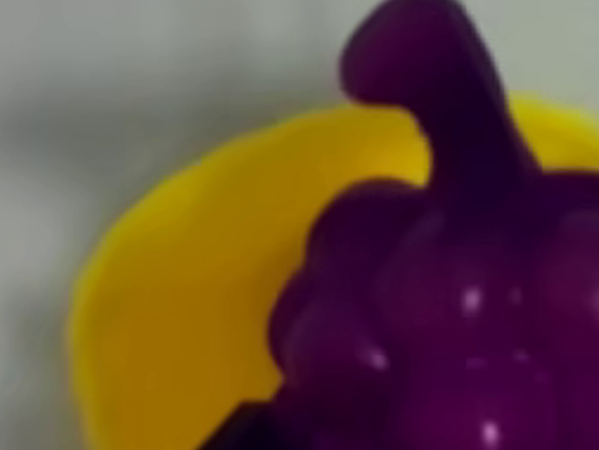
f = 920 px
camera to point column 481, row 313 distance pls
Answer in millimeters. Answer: Somewhere near 102 mm.
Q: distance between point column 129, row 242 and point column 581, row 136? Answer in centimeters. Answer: About 14.4 cm apart.
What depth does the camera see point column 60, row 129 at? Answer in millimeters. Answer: Roughly 430 mm from the viewpoint.
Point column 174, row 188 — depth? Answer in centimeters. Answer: I'd say 28.6 cm.
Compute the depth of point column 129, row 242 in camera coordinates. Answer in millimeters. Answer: Depth: 292 mm.
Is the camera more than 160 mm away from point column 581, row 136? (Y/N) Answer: Y
